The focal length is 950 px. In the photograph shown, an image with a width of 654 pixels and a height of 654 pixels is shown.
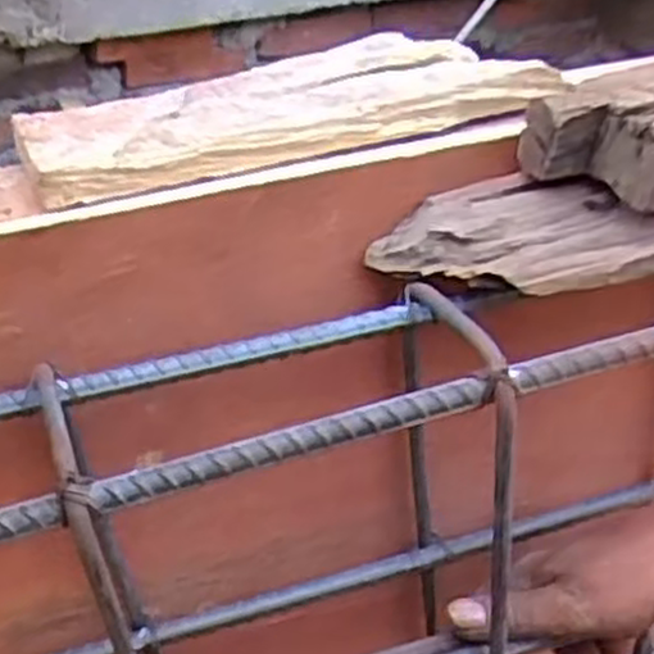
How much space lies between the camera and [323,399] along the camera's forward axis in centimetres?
45.5

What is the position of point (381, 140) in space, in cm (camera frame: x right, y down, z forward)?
(2.2, -7.9, 42.3)

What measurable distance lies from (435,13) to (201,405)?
3.505 feet

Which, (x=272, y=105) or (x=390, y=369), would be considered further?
(x=390, y=369)

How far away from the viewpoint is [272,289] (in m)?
0.426

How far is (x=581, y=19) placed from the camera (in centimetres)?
147.4

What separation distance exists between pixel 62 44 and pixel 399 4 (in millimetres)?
460

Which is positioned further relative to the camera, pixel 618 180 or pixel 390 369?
pixel 390 369

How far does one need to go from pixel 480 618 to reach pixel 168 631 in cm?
15.3

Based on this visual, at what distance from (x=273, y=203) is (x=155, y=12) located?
942mm

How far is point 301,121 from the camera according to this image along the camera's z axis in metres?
0.404

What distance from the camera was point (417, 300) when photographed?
43.0 centimetres

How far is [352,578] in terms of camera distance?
19.69 inches

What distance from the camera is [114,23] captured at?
125.1 cm

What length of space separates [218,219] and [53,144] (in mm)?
74

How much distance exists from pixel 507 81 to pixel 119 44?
37.74 inches

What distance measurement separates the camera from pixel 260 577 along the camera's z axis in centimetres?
50.8

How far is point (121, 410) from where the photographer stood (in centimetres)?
42.3

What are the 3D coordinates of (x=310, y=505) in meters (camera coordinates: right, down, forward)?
(-0.009, 0.096, 0.506)

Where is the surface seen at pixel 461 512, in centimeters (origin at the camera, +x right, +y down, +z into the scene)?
(7.6, 10.6, 55.1)
